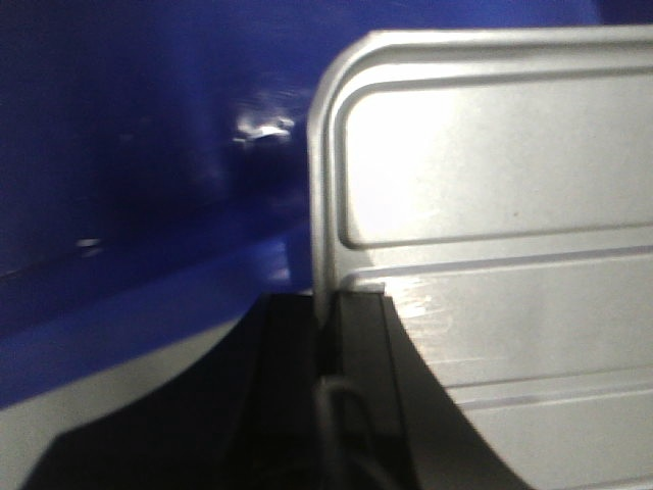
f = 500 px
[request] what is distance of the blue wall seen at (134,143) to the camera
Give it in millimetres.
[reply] 286 millimetres
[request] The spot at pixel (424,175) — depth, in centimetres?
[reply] 12.1 centimetres
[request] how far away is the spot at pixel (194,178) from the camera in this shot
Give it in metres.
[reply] 0.289 metres
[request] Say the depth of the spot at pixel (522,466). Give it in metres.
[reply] 0.152 metres
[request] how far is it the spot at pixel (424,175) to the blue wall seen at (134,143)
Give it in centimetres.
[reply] 21.2 centimetres
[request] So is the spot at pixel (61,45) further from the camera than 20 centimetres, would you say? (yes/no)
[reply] yes
